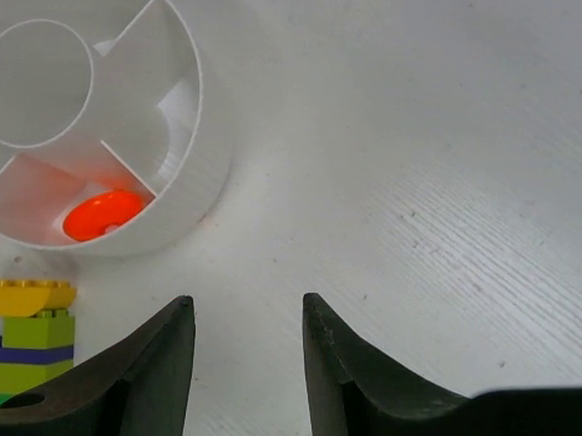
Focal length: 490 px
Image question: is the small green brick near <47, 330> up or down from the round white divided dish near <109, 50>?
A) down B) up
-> A)
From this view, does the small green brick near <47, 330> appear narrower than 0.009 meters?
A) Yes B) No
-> B)
